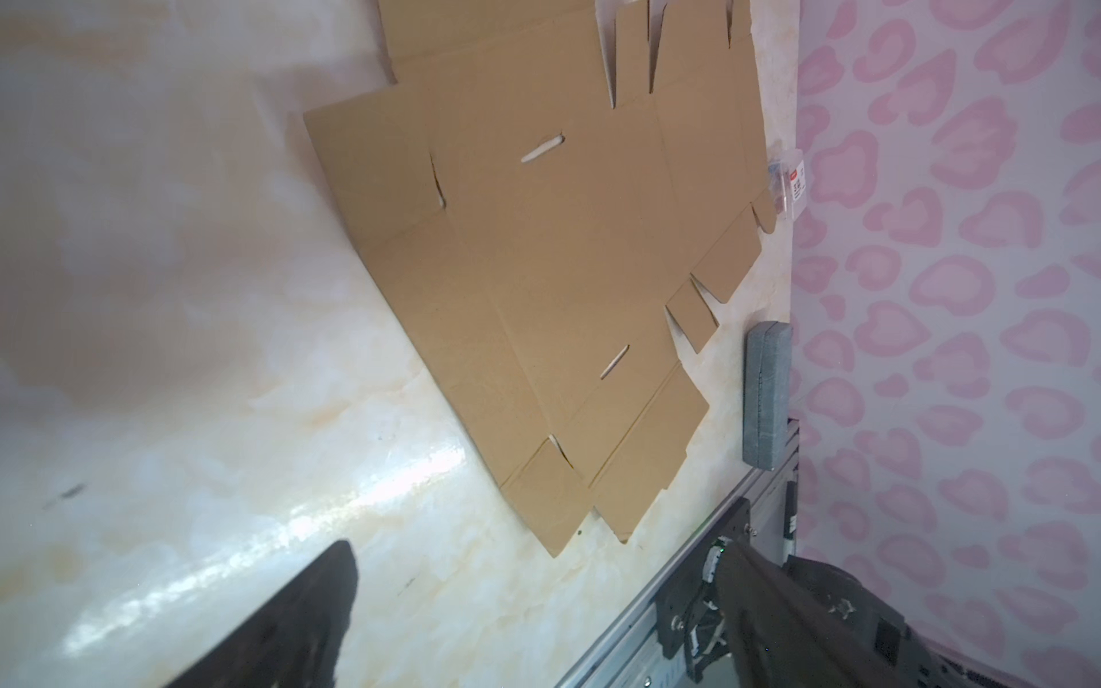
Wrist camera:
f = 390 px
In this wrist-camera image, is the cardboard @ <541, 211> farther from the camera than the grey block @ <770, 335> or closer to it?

closer

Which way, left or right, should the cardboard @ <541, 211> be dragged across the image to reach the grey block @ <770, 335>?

right

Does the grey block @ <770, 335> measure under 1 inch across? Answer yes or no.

no

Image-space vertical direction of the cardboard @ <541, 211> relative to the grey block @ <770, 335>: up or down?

up

